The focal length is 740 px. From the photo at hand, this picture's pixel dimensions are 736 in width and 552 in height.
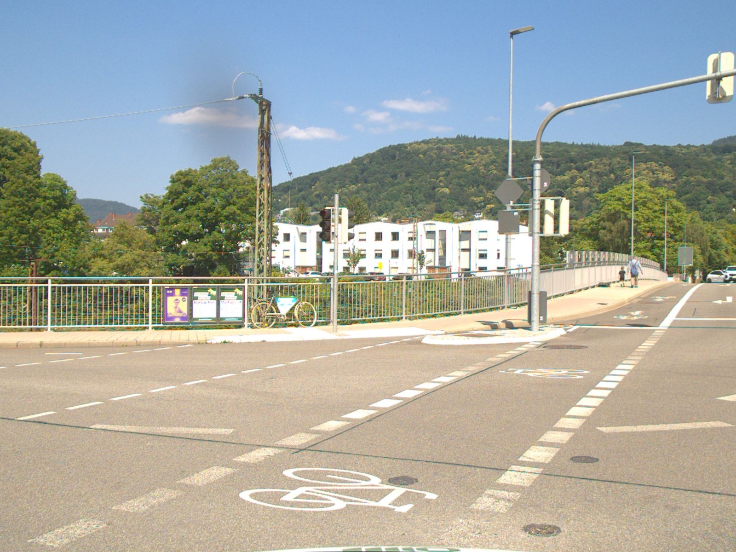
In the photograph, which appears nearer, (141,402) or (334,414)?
(334,414)

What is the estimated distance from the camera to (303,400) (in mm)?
8897

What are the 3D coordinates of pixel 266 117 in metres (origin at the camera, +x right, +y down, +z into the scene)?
(-3.94, -5.85, 28.78)

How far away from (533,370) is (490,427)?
4473 mm

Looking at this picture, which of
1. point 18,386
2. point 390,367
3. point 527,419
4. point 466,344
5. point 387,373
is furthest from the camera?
point 466,344

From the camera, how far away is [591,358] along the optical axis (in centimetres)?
1306

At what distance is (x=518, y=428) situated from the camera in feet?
23.5

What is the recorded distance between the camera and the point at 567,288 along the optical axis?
32037 millimetres

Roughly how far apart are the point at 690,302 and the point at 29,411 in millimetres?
25998

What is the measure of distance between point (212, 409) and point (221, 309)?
1143cm

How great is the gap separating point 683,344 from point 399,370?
6940 millimetres

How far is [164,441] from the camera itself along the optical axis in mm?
6740

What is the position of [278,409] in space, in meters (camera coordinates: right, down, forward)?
(-1.00, 1.42, 8.30)

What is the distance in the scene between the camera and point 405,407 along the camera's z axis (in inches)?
329

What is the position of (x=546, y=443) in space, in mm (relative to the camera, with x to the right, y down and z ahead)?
(1583, 1420, 6617)

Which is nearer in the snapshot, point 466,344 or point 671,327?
point 466,344

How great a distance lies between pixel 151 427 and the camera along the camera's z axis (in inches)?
289

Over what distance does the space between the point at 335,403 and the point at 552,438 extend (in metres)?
2.83

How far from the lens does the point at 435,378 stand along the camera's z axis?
34.5 ft

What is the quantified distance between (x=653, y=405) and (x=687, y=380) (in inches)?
88.6

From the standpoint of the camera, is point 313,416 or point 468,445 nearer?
point 468,445

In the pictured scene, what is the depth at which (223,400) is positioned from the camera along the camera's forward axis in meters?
8.81

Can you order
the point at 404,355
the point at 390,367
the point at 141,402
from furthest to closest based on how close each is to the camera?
the point at 404,355, the point at 390,367, the point at 141,402
